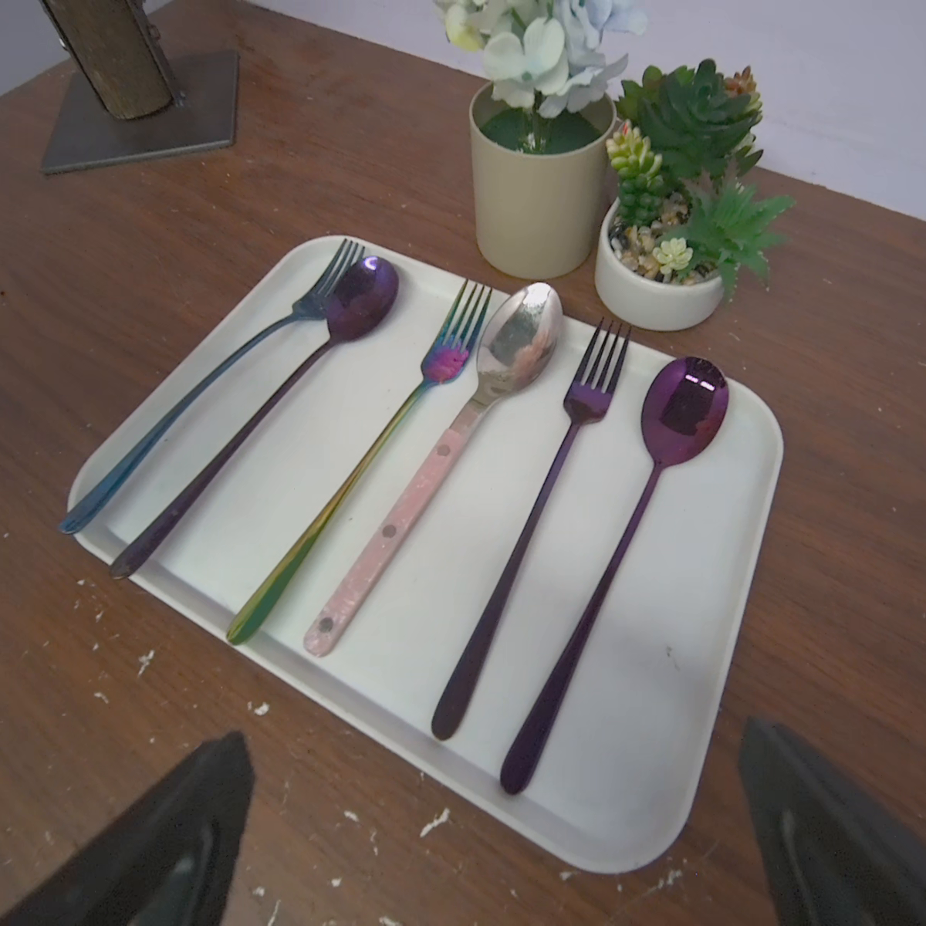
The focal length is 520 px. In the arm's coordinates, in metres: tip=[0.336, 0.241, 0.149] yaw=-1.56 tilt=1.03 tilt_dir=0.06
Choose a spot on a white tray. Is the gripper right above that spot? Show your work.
White tray: at (714, 611)
Where the gripper would land: (505, 791)
Gap right in the picture ≈ 0.095 m
Gap up in the picture ≈ 0.066 m
Picture right, in the arm's axes = (cos(yaw), sin(yaw)) = (cos(-1.56), sin(-1.56)) = (0.011, -1.000)
Picture up, in the arm's axes = (-sin(yaw), cos(yaw)) = (1.000, 0.011)
Move = gap right · picture right + gap up · picture up = 0.095 · (0.011, -1.000) + 0.066 · (1.000, 0.011) = (0.067, -0.094) m
New position = tip + move = (0.336, 0.241) + (0.067, -0.094) = (0.403, 0.147) m
Length of the move = √(0.067² + (-0.094)²) = 0.115 m
Lined up (within 0.02 m)? 0.115 ≥ 0.02, so no
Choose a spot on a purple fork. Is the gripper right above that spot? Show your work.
Purple fork: at (513, 572)
Where the gripper would land: (505, 791)
Gap right in the picture ≈ 0.006 m
Gap up in the picture ≈ 0.084 m
Picture right, in the arm's axes = (cos(yaw), sin(yaw)) = (cos(-1.56), sin(-1.56)) = (0.011, -1.000)
Picture up, in the arm's axes = (-sin(yaw), cos(yaw)) = (1.000, 0.011)
Move = gap right · picture right + gap up · picture up = 0.006 · (0.011, -1.000) + 0.084 · (1.000, 0.011) = (0.084, -0.005) m
New position = tip + move = (0.336, 0.241) + (0.084, -0.005) = (0.420, 0.236) m
Length of the move = √(0.084² + (-0.005)²) = 0.084 m
Lined up (within 0.02 m)? 0.084 ≥ 0.02, so no
